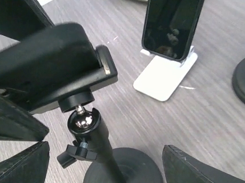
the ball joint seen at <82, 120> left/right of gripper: Left
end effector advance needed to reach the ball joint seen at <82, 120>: 2.8 centimeters
